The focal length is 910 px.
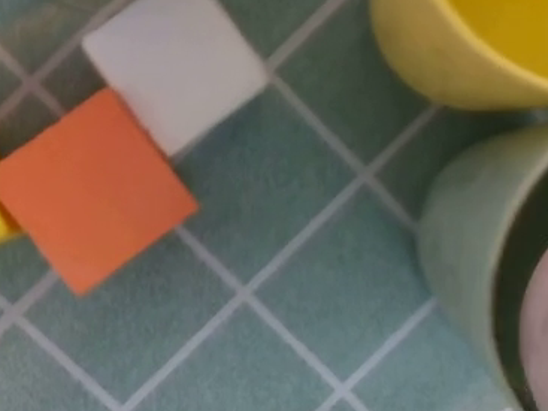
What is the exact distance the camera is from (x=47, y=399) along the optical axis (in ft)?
0.81

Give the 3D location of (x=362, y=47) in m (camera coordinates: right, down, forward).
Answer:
(0.025, -0.044, 0.255)

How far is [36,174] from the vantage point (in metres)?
0.21

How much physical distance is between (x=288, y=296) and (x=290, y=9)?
0.260 feet

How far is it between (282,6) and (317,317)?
8.7 cm

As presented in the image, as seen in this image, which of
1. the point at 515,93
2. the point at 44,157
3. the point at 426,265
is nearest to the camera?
the point at 515,93

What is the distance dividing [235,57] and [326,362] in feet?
0.29

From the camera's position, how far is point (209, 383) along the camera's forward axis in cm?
25.1

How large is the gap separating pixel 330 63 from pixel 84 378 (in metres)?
0.11

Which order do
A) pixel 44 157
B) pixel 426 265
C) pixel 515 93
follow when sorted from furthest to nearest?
pixel 426 265, pixel 44 157, pixel 515 93

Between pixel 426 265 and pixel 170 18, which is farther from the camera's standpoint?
pixel 426 265

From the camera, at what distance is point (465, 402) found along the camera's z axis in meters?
0.26

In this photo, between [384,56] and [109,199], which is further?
[384,56]

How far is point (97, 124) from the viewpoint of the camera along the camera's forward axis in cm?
21.2

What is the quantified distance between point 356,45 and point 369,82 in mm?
11

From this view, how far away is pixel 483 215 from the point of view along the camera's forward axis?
191mm

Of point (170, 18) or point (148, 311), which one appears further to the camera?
point (148, 311)

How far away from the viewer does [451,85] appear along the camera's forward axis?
0.703ft

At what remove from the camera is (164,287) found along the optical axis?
0.25m

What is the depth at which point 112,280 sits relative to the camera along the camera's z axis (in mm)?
248

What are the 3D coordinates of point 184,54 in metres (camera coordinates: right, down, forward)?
(-0.021, -0.036, 0.221)

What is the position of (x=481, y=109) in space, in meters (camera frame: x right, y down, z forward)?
(0.055, -0.025, 0.242)

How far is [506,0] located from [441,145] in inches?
1.70
